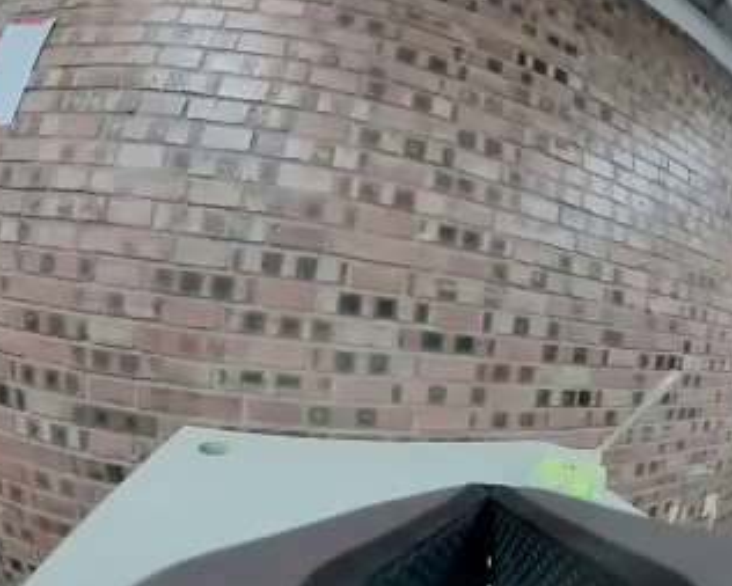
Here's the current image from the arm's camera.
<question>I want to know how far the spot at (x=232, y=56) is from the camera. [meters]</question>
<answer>~0.740 m.</answer>
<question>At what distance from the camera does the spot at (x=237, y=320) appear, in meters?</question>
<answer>~0.731 m.</answer>
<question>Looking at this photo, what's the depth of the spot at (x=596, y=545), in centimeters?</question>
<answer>~5.2 cm.</answer>
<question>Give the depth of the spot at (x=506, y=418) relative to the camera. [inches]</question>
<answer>~30.1 in.</answer>
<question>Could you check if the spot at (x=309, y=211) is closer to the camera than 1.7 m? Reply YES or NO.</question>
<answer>YES.</answer>
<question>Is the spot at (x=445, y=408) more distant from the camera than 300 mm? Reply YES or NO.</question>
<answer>YES.</answer>
